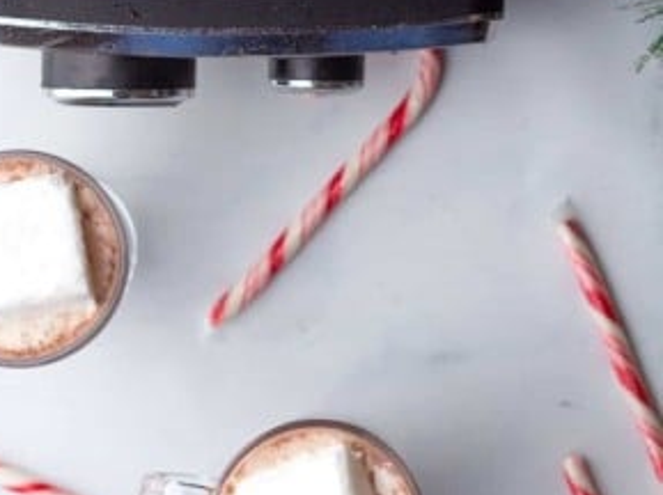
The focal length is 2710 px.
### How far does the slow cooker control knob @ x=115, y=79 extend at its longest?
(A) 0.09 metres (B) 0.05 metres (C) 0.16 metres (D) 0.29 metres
B

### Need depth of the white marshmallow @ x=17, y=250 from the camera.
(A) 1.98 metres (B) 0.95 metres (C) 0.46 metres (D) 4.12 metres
B

